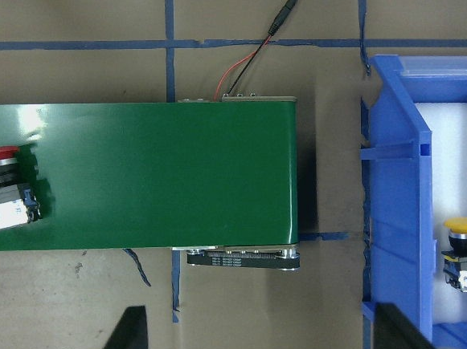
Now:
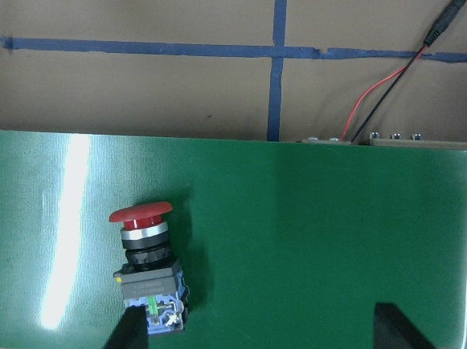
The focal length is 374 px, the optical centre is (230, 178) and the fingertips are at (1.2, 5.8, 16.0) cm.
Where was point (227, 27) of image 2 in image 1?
[132, 28]
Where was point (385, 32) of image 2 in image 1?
[243, 27]
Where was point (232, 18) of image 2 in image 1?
[135, 21]
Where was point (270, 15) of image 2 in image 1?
[162, 18]
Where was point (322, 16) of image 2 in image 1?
[199, 18]
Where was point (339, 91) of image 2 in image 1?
[214, 68]
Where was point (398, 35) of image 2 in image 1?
[252, 29]
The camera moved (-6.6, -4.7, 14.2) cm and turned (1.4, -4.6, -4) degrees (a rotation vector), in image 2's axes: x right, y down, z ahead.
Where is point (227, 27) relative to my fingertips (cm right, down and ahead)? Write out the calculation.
Same point in image 1: (132, 28)
Lens distortion: small
Corrected for the turn = (132, 28) rotated by (-1.4, 4.6, 4) degrees = (174, 36)
Disparity in x = 174 - 227 = -53 px
Pixels from centre = 174 - 230 = -56 px
Depth = (focal length · move right - pixels from centre · move ahead) / disparity = (374 · (-6.6) - (-56) · 14.2) / (-53) = (-2468.4 - (-795.2)) / (-53) = -1673.2 / (-53) = 31.6 cm
Right of the camera = (x - centre x) · depth / focal length = (227 - 230) · 31.6 / 374 = -0.3 cm
Down from the camera = (y - centre y) · depth / focal length = (27 - 178) · 31.6 / 374 = -12.8 cm
From the fingertips = (right, down, depth) - fingertips = (-0.3, -12.8, 31.6) - (1.2, 5.8, 16.0) = (-1.5, -18.6, 15.6) cm
If I closed now, would that point be between the fingertips? no
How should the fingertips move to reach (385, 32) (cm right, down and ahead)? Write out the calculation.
Same point in image 1: (243, 27)
Lens distortion: small
Corrected for the turn = (243, 27) rotated by (-1.4, 4.6, 4) degrees = (283, 39)
Disparity in x = 283 - 385 = -102 px
Pixels from centre = 283 - 230 = 53 px
Depth = (focal length · move right - pixels from centre · move ahead) / disparity = (374 · (-6.6) - 53 · 14.2) / (-102) = (-2468.4 - 752.6) / (-102) = -3221 / (-102) = 31.6 cm
Right of the camera = (x - centre x) · depth / focal length = (385 - 230) · 31.6 / 374 = 13.1 cm
Down from the camera = (y - centre y) · depth / focal length = (32 - 178) · 31.6 / 374 = -12.3 cm
From the fingertips = (right, down, depth) - fingertips = (13.1, -12.3, 31.6) - (1.2, 5.8, 16.0) = (11.9, -18.1, 15.6) cm
If I closed now, would that point be between the fingertips? no
